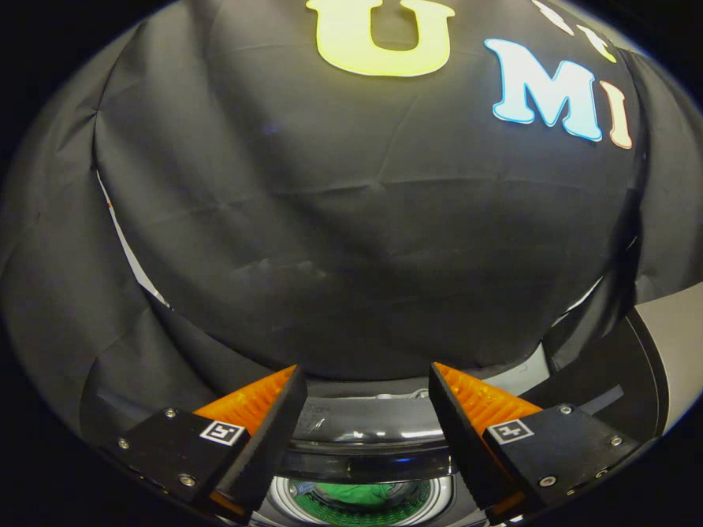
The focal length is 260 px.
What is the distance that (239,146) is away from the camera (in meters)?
0.407

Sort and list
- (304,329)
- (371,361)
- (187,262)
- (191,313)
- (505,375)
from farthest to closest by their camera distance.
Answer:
(505,375) → (371,361) → (304,329) → (191,313) → (187,262)

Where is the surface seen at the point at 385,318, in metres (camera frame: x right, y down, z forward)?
(0.096, 0.181, 0.717)

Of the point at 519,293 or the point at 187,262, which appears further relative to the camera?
the point at 519,293

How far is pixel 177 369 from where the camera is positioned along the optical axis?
520 mm

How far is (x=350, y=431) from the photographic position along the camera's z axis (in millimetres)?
255

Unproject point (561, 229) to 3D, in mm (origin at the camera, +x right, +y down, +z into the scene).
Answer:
(627, -122, 582)

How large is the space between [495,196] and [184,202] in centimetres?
69.7

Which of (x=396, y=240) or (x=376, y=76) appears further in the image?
(x=396, y=240)

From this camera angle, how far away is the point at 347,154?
18.19 inches

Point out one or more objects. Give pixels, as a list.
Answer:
- dark transparent lid (366, 461)
- green garment (358, 494)
- grey panel (682, 343)

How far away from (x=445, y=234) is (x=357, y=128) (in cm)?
34.7

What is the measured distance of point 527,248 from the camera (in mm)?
625

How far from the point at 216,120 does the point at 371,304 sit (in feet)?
2.028

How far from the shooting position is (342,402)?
28.8 cm

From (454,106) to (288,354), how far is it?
2.818ft

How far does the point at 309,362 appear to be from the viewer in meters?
0.762

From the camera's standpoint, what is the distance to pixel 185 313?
55.6 centimetres
